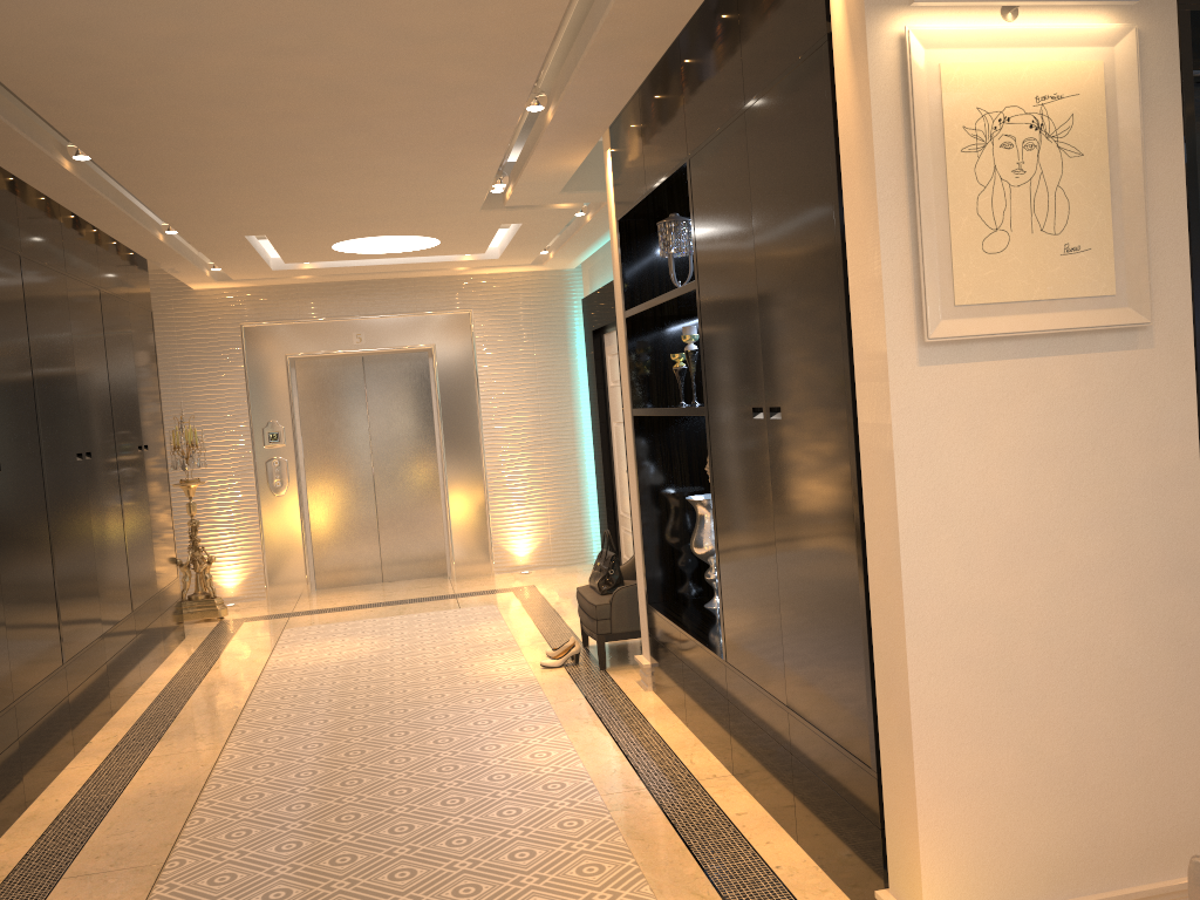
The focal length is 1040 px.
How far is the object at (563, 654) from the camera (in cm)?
578.6
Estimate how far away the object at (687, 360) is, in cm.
470.3
